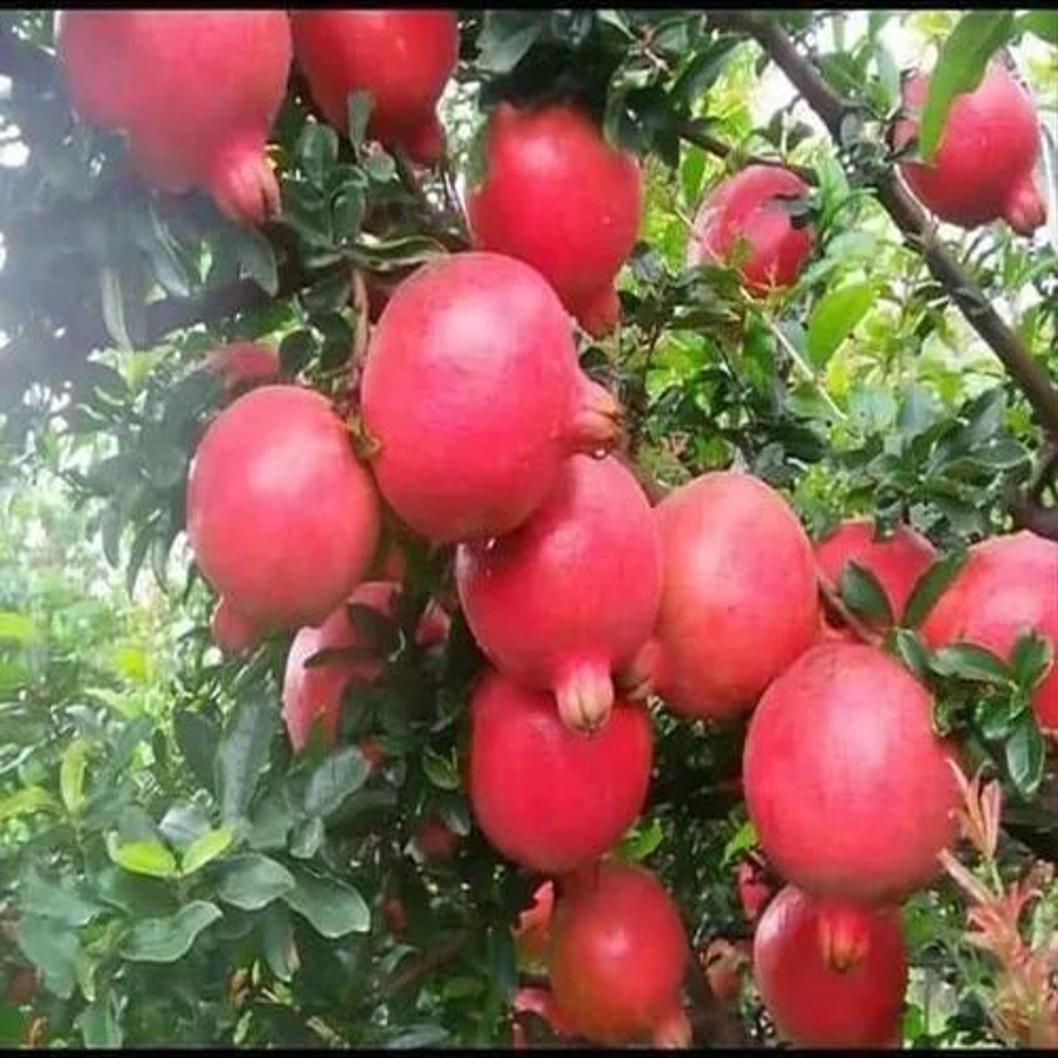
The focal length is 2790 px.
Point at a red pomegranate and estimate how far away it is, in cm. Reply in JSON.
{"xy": [477, 396], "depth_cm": 93.5}
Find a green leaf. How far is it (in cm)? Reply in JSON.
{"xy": [959, 68], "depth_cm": 88.4}
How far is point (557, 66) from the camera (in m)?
1.03
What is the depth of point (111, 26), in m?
0.93
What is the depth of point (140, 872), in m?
0.95
